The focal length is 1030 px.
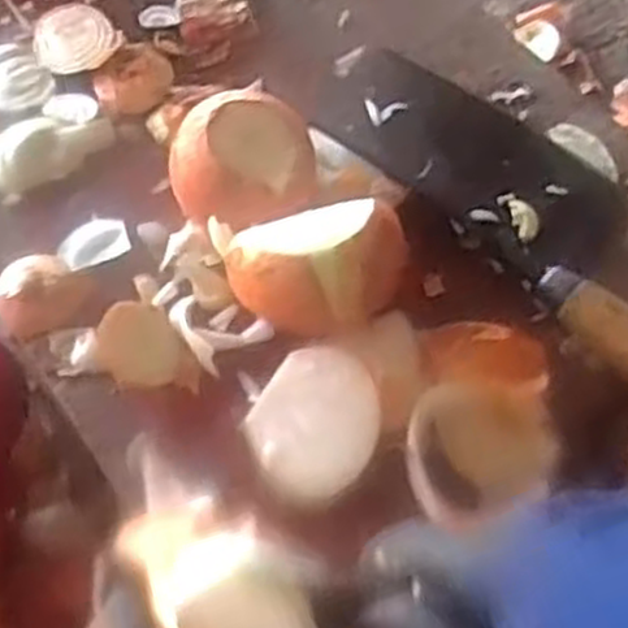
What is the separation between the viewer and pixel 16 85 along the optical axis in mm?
594

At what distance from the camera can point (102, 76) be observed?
595 mm

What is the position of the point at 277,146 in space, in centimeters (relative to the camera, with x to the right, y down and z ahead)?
(-1.9, -8.5, 52.5)

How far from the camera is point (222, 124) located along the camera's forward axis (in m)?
0.52

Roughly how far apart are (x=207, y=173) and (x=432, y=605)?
0.834ft

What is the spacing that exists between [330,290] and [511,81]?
0.681ft

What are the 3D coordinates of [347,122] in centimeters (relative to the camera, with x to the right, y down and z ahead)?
(1.8, -10.4, 57.0)

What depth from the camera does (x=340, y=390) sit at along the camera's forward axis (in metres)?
0.49

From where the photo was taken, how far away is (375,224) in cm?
49.6

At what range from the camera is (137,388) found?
0.51 m

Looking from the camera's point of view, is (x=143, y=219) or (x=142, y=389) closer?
(x=142, y=389)

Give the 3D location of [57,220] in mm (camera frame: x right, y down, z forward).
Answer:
(-141, -52, 557)

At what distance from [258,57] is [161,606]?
1.166ft

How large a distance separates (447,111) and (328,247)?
0.13 metres

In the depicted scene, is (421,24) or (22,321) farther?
(421,24)

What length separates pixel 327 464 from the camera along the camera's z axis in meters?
0.49

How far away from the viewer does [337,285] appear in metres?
0.49

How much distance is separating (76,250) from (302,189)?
12.3 cm

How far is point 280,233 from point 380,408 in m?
0.10

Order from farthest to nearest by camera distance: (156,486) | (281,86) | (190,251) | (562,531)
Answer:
(281,86) → (190,251) → (156,486) → (562,531)

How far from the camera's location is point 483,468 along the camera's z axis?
1.591 feet

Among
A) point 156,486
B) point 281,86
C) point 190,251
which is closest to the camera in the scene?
point 156,486

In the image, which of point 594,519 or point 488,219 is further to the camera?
point 488,219
